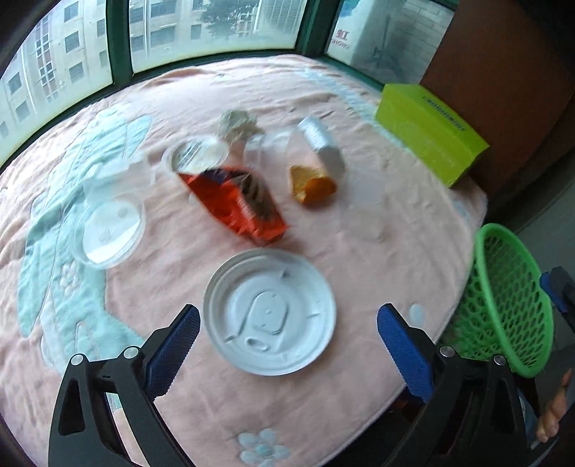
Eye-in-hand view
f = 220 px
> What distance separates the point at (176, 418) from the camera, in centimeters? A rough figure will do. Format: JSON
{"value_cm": 11}
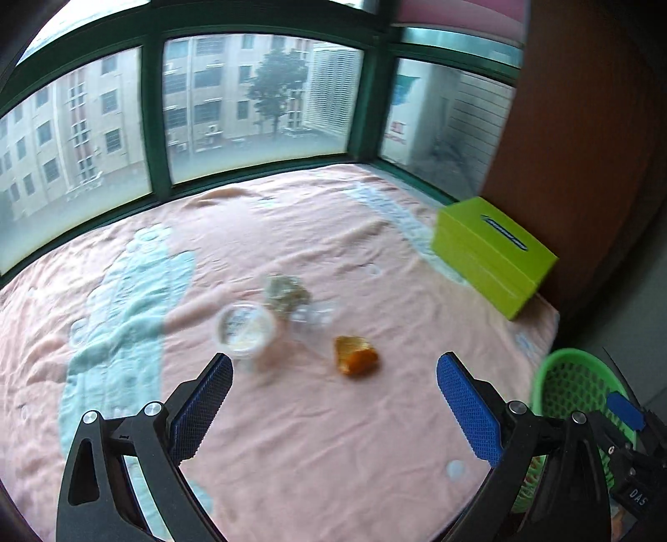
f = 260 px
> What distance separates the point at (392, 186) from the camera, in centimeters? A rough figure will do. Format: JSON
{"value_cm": 65}
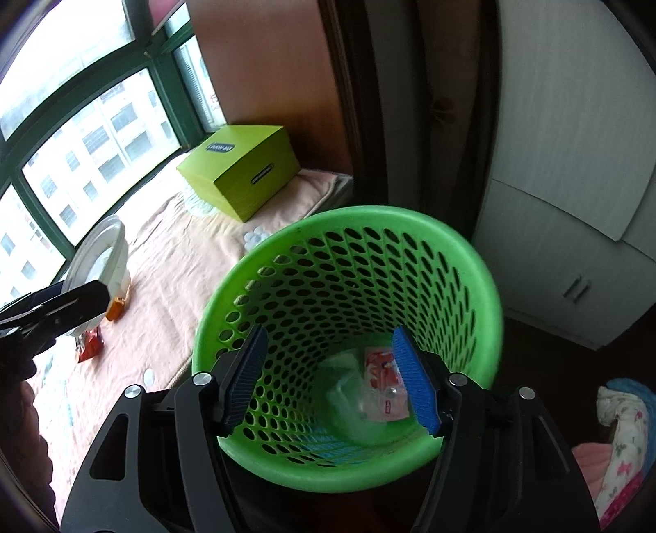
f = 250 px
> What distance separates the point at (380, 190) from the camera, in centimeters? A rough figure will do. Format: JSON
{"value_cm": 45}
